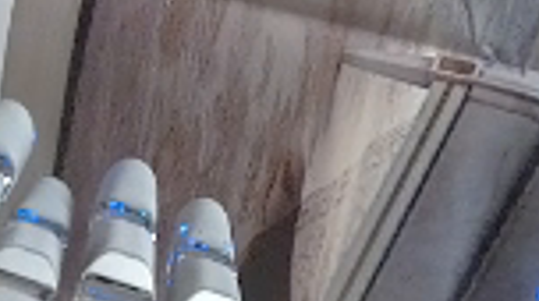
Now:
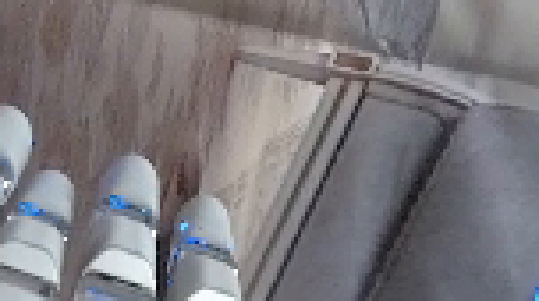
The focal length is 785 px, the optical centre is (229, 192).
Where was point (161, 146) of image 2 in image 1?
[268, 144]
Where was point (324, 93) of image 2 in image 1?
[427, 96]
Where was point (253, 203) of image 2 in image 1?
[354, 201]
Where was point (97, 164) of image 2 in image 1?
[206, 159]
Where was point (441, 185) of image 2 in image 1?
out of view
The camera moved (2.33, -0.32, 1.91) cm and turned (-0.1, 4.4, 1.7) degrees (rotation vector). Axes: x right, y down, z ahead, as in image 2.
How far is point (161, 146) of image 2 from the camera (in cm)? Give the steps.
Match in image 1: (268, 144)
Lens distortion: small
Corrected for the turn = (268, 144) rotated by (0.1, -4.4, -1.7) degrees = (206, 142)
Parallax in x = 206 - 161 = 45 px
Pixels from centre = 206 - 229 = -23 px
Depth = (focal length * move right - pixels from centre * move ahead) / parallax = (785 * 2.33 - (-23) * 1.91) / 45 = (1829.05 - (-43.93)) / 45 = 1872.98 / 45 = 41.6 cm
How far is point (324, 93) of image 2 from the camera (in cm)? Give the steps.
Match in image 1: (427, 96)
Lens distortion: small, but non-square pixels can throw off triangulation
Depth by eye: about 41.5 cm
